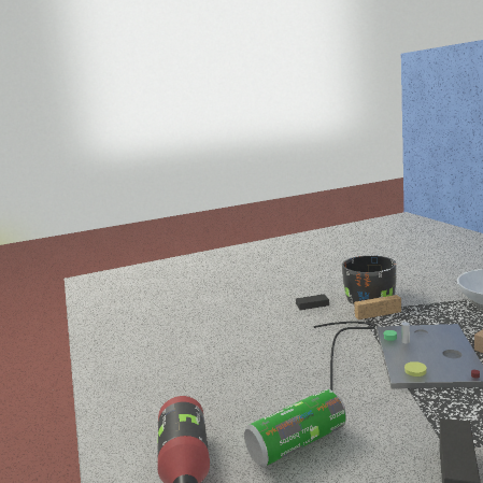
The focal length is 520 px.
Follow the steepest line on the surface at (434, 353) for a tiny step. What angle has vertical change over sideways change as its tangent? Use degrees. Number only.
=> 0
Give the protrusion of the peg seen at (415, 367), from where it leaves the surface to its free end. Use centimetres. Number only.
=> 0.7
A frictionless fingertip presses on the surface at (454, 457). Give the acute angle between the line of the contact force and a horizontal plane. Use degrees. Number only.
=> 90
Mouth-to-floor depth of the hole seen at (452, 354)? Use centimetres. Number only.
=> 0.6
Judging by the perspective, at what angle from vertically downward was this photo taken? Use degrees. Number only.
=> 74
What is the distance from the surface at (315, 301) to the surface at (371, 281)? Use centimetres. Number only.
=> 12.7
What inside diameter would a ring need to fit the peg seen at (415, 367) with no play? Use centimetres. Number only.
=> 3.3
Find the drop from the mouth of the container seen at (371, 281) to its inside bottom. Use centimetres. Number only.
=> 7.4
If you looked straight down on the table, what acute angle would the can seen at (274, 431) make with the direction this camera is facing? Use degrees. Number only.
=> 61
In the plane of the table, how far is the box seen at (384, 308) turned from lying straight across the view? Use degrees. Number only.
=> 11
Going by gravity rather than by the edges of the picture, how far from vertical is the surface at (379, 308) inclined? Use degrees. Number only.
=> 1
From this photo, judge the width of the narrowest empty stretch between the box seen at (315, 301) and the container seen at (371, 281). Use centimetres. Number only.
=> 4.1
